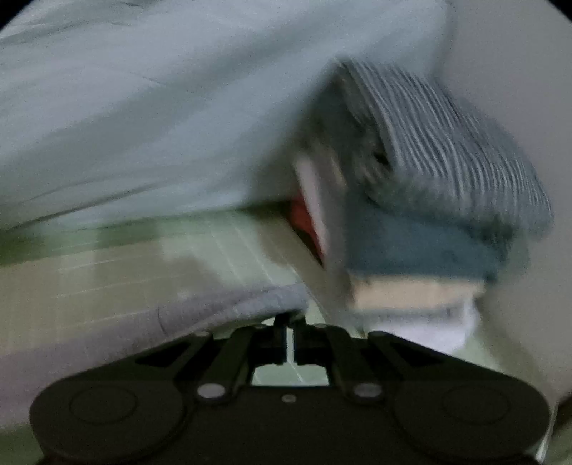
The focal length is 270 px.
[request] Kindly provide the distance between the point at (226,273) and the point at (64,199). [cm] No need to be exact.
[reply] 25
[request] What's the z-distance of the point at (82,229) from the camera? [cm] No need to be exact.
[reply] 28
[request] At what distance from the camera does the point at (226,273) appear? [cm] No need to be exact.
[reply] 29
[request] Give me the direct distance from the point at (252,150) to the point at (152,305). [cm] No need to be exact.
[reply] 23
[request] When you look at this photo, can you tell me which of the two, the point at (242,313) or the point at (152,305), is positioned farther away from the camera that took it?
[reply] point at (152,305)
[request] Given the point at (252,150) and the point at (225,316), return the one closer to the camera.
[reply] point at (225,316)
